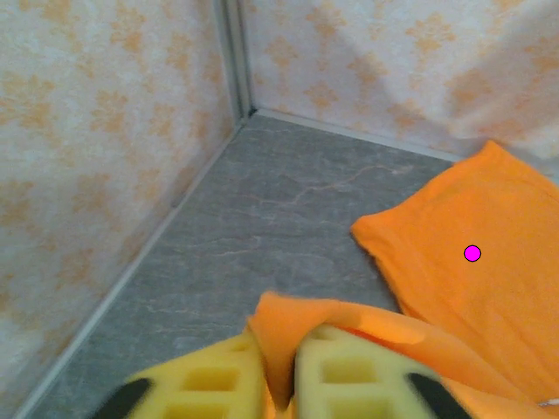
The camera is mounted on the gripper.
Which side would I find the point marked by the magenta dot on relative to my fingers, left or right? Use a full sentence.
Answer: In this image, the point marked by the magenta dot sits on the gripper's right.
